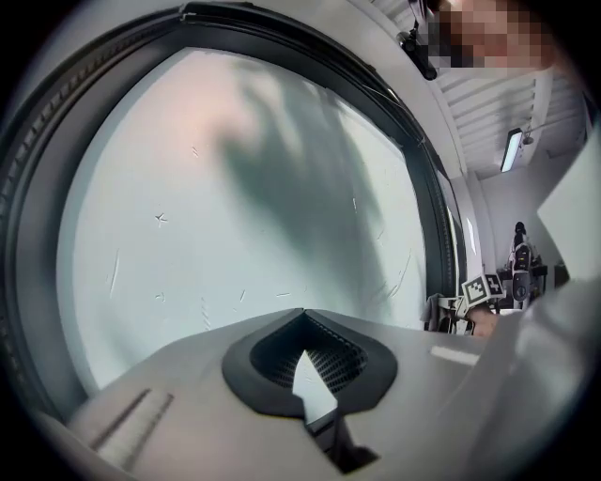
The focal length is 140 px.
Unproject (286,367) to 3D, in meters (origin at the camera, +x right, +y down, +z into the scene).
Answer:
(-0.010, 0.090, 0.077)

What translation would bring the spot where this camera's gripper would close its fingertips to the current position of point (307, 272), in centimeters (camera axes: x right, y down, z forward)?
(-0.1, -1.0, 6.0)

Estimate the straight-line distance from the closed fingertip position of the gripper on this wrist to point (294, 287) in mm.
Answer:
51

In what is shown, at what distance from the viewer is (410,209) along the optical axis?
1.286 feet

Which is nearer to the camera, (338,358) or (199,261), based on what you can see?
(338,358)

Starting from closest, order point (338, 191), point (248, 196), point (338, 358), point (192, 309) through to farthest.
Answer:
point (338, 358) < point (192, 309) < point (248, 196) < point (338, 191)

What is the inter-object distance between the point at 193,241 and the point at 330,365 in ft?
0.49

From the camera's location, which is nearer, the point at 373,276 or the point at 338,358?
the point at 338,358

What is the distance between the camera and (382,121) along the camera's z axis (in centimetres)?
37.8

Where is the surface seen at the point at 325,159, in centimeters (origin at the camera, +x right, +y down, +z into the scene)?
(4.0, -13.4, 22.3)

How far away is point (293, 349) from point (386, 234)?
28.3 cm

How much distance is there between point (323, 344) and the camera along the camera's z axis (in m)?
0.08

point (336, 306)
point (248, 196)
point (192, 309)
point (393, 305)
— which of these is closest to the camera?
point (192, 309)

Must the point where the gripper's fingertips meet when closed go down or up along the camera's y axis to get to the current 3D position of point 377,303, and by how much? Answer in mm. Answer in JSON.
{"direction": "down", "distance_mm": 70}

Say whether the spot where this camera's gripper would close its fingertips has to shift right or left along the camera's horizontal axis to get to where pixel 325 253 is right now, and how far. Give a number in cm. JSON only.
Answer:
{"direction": "right", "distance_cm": 2.4}

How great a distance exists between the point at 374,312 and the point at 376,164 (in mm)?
342

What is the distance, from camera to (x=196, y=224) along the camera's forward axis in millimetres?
118

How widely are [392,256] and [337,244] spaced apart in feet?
0.56

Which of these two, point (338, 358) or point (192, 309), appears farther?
point (192, 309)

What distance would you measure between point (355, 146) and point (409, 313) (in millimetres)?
444

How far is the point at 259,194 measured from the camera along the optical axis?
15.6cm

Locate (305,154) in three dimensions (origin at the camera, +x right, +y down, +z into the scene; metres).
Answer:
(0.006, -0.129, 0.203)

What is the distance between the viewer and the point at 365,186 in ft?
0.89

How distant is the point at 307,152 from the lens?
8.07 inches

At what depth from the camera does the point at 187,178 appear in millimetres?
118

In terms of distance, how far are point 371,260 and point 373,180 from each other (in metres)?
0.18

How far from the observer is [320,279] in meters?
0.18
